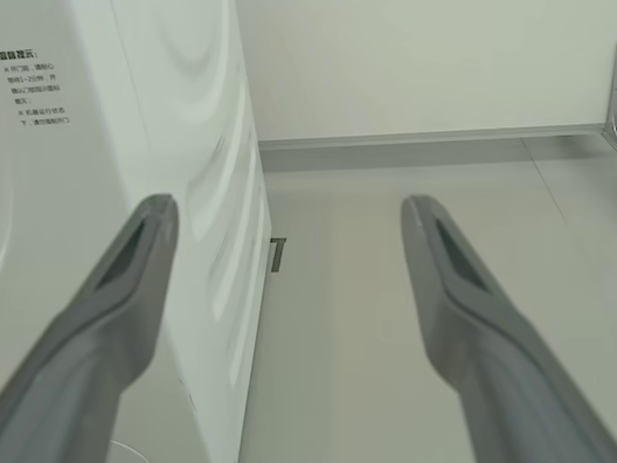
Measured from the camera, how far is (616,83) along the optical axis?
88.7 centimetres

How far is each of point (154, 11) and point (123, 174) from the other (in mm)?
139

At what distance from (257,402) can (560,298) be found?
0.388 meters

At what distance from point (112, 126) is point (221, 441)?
312 mm

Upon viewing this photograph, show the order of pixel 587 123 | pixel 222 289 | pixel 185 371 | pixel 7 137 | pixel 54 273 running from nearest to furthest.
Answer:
1. pixel 7 137
2. pixel 54 273
3. pixel 185 371
4. pixel 222 289
5. pixel 587 123

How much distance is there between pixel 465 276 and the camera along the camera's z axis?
0.096 metres

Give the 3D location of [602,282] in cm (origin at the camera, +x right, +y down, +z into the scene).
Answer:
(36.1, 6.1, 74.6)

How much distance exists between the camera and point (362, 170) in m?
1.044

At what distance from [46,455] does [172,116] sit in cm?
38.2

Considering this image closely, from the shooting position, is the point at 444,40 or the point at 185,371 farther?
the point at 444,40

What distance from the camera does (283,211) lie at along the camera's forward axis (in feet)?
3.135

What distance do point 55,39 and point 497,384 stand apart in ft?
0.915

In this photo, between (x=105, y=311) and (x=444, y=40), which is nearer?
(x=105, y=311)

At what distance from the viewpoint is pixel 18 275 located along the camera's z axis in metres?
0.359

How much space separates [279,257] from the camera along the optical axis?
2.791 feet

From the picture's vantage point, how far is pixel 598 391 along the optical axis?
614 millimetres

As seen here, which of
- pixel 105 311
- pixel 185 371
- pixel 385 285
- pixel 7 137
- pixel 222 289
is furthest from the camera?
pixel 385 285

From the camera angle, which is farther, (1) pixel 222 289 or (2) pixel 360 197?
(2) pixel 360 197

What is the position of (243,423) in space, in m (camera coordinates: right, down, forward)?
(-0.073, 0.203, 0.618)

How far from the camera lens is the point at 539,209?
884mm

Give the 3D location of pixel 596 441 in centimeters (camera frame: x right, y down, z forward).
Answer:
(3.3, 2.4, 6.9)

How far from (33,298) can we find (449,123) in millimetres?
725

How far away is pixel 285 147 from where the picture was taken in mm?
969
